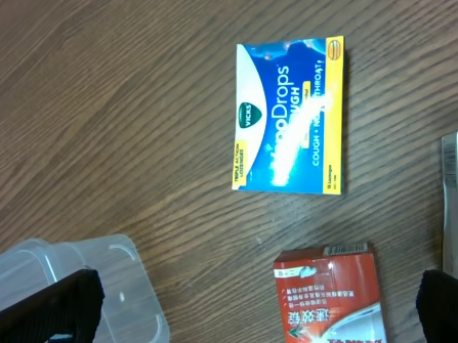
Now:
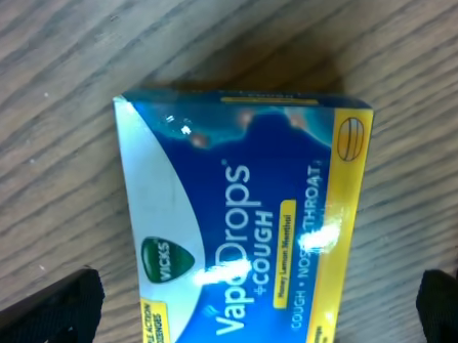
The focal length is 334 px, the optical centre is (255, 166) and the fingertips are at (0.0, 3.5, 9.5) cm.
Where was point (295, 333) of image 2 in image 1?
[316, 168]
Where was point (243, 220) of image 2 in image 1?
[285, 92]
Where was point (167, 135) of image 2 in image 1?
[254, 55]
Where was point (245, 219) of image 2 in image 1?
[286, 91]
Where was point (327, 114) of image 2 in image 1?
[323, 40]
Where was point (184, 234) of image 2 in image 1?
[258, 100]
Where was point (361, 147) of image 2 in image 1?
[339, 53]
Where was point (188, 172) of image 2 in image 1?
[262, 71]
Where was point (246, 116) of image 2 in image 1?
[287, 44]
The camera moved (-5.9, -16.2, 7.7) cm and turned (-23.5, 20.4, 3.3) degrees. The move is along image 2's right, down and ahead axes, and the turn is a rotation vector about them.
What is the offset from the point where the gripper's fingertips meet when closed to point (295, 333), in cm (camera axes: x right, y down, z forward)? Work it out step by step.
Same point in image 1: (316, 168)
Lens distortion: small
With the camera's turn undone = (316, 168) rotated by (23.5, -20.4, -3.3) degrees = (190, 21)
Disparity in y = 21 − 333 = -312 px
Pixels from centre = 21 − 166 = -145 px
Depth = (focal length × move down − pixels from centre × move ahead) / disparity = (334 × (-16.2) − (-145) × 7.7) / (-312) = (-5410.8 − (-1116.5)) / (-312) = -4294.3 / (-312) = 13.8 cm
Right of the camera = (x − centre x) × depth / focal length = (295 − 255) × 13.8 / 334 = 1.7 cm
Down from the camera = (y − centre y) × depth / focal length = (333 − 166) × 13.8 / 334 = 6.9 cm
From the fingertips = (right, down, depth) − fingertips = (1.7, 6.9, 13.8) − (0.0, 3.5, 9.5) = (1.7, 3.4, 4.3) cm
Would the fingertips close on that exact spot? no
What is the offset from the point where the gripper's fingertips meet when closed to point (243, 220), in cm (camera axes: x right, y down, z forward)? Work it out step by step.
Same point in image 1: (285, 92)
Lens distortion: small
With the camera's turn undone = (285, 92) rotated by (23.5, -20.4, -3.3) degrees = (145, -83)
Disparity in y = -83 − 220 = -303 px
Pixels from centre = -83 − 166 = -249 px
Depth = (focal length × move down − pixels from centre × move ahead) / disparity = (334 × (-16.2) − (-249) × 7.7) / (-303) = (-5410.8 − (-1917.3)) / (-303) = -3493.5 / (-303) = 11.5 cm
Right of the camera = (x − centre x) × depth / focal length = (243 − 255) × 11.5 / 334 = -0.4 cm
Down from the camera = (y − centre y) × depth / focal length = (220 − 166) × 11.5 / 334 = 1.9 cm
From the fingertips = (right, down, depth) − fingertips = (-0.4, 1.9, 11.5) − (0.0, 3.5, 9.5) = (-0.4, -1.6, 2.0) cm
Would the fingertips close on that exact spot? no
